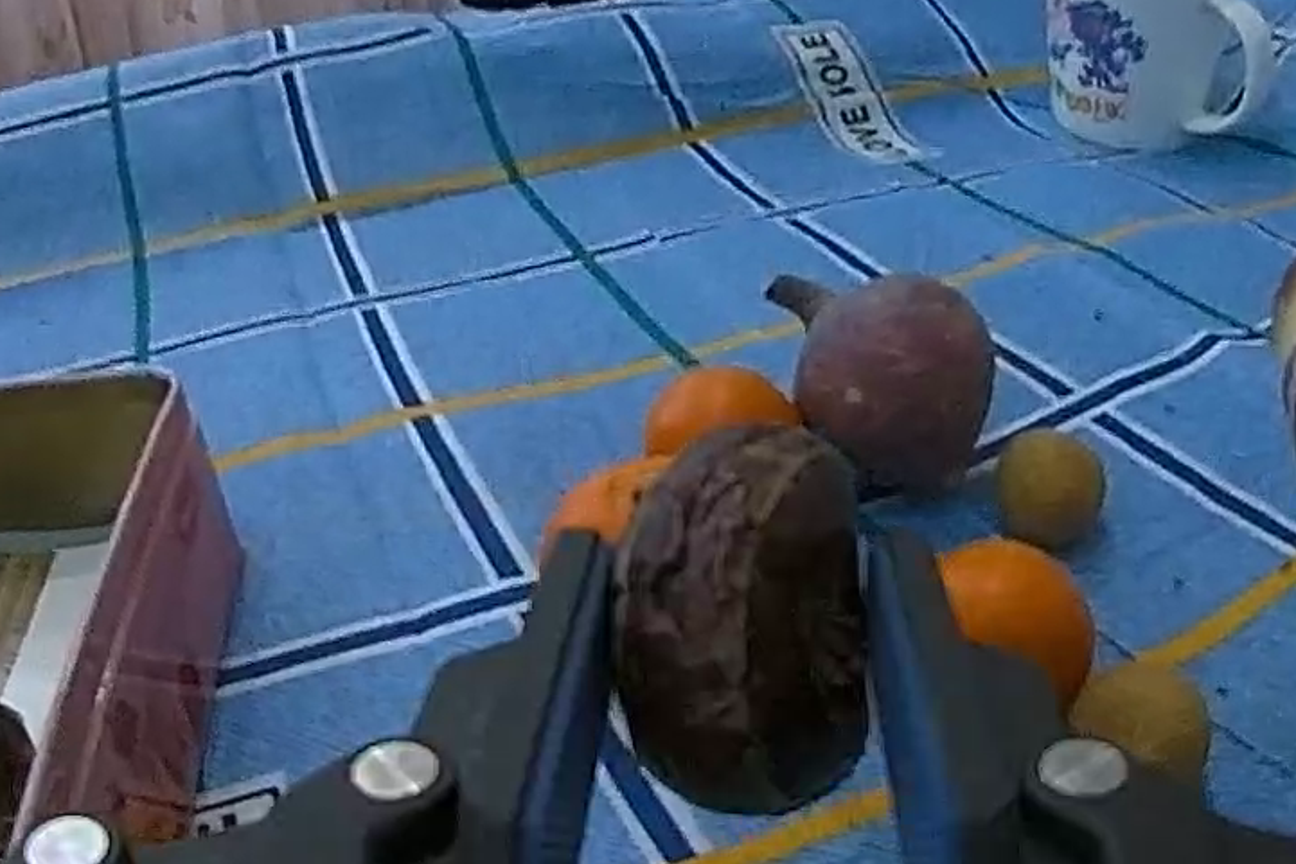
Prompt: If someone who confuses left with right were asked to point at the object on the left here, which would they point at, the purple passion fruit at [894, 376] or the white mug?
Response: the white mug

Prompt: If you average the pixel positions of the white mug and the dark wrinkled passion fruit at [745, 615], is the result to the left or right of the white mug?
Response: left

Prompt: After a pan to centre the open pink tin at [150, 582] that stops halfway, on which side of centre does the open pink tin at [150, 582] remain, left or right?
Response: left

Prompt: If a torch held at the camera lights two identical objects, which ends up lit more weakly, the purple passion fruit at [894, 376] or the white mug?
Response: the white mug

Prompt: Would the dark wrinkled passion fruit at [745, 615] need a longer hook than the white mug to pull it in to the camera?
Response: no

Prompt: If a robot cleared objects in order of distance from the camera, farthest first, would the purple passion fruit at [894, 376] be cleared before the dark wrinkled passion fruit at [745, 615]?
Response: yes

